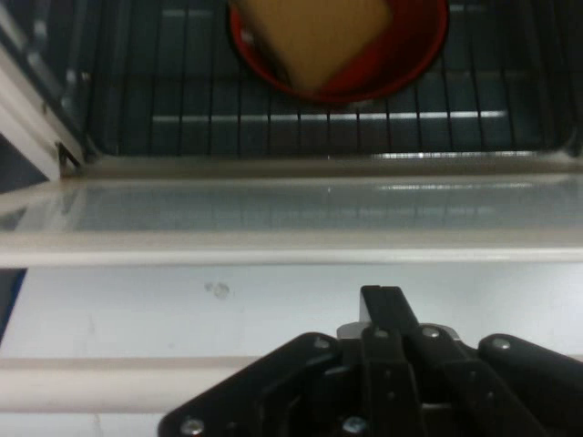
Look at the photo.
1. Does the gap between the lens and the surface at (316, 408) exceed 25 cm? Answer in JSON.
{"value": false}
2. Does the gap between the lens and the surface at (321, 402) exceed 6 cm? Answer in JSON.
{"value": true}
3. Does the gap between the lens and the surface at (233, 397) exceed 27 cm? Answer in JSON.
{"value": false}
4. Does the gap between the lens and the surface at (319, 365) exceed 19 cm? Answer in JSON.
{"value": false}
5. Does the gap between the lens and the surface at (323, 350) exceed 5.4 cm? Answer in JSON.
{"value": true}
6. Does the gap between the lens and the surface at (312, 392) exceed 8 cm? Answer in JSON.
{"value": true}
